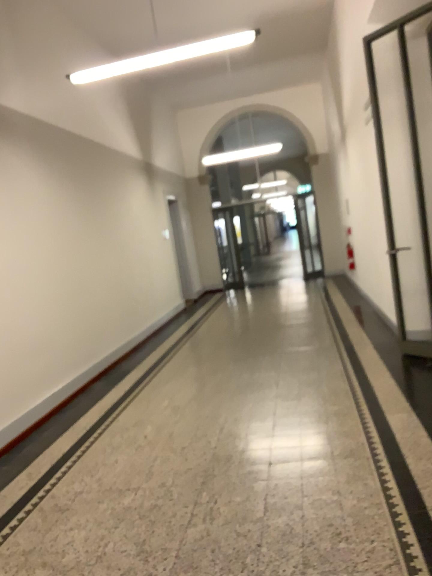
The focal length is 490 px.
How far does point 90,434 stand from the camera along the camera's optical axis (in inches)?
157

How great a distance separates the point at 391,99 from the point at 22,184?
364 cm

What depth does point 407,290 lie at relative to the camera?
4.70 metres

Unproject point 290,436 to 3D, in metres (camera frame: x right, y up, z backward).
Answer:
(0.51, -1.04, -3.38)

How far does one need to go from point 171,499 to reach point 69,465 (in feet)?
3.37

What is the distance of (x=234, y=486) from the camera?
9.37ft

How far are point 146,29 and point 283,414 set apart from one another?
3.13 metres

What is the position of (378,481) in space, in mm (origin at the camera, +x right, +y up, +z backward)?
(880, -1066, -2662)

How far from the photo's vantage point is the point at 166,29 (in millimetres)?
3686

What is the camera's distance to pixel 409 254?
15.0 feet

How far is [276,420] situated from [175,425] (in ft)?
2.71

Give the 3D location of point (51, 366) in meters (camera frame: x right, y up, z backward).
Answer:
(-1.64, -0.80, -4.84)

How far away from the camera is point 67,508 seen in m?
2.90

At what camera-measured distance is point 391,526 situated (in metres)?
2.28

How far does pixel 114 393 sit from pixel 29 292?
1.32m

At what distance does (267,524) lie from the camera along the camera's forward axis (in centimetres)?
244

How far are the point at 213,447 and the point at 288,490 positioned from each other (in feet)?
2.63

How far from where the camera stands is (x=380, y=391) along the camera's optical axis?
393 centimetres
